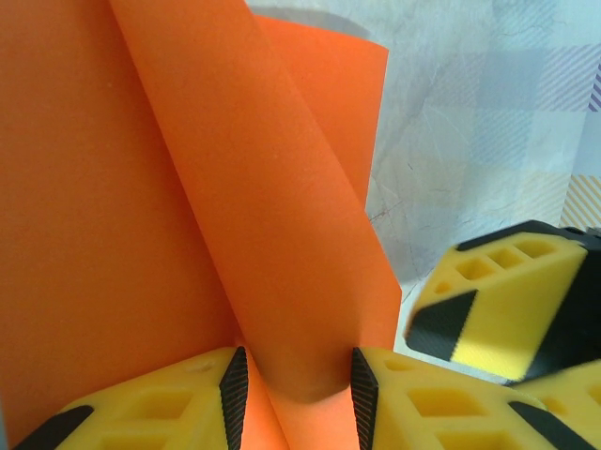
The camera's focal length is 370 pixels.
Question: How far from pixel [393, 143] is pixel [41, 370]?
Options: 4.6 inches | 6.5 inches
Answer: 4.6 inches

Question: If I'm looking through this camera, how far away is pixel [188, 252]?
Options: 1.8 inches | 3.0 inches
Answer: 3.0 inches

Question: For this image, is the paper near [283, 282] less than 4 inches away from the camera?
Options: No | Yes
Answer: Yes

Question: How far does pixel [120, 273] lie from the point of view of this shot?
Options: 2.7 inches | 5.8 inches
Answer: 2.7 inches

